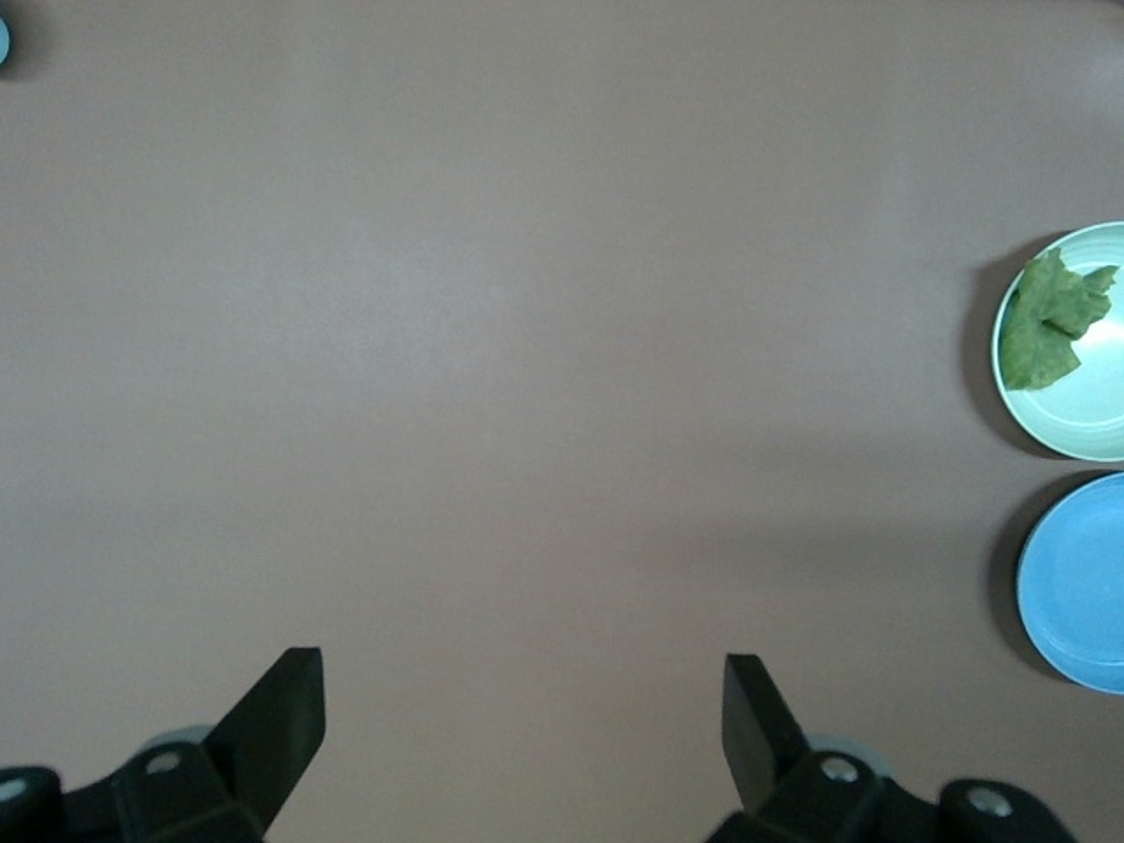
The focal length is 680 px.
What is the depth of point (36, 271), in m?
0.614
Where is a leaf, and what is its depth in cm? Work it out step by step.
Location: (1056, 302)
Endpoints: (1033, 388), (1069, 271)
Size in the image = sqrt((1069 - 1033)^2 + (388 - 271)^2) = 122 px
Physical size: about 9.9 cm
Distance from the camera = focal length * physical size / size in the image = 680 * 9.9 / 122 = 55.2 cm
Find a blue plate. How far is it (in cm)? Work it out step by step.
Location: (1072, 566)
Endpoints: (1070, 494), (1070, 677)
Size in the image = 677 - 494 = 183 px
Physical size: about 16.2 cm
Distance from the camera = focal length * physical size / size in the image = 680 * 16.2 / 183 = 60.2 cm
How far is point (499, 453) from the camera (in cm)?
61.2
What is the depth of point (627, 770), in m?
0.634
